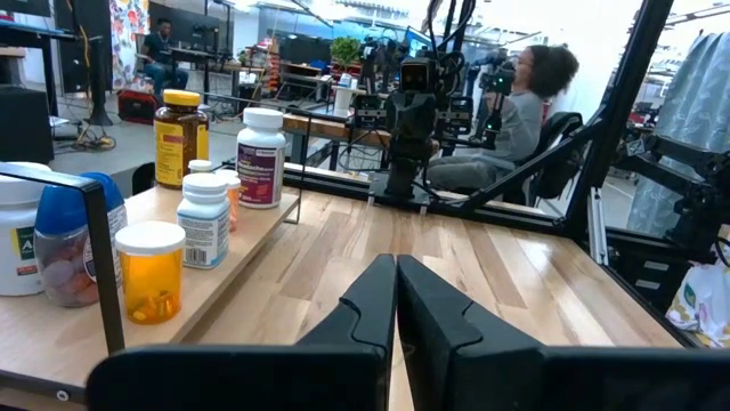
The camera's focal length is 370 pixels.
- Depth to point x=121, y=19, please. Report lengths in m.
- 4.14 m
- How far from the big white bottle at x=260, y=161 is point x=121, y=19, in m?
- 4.97 m
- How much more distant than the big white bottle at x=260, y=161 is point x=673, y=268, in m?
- 0.23 m
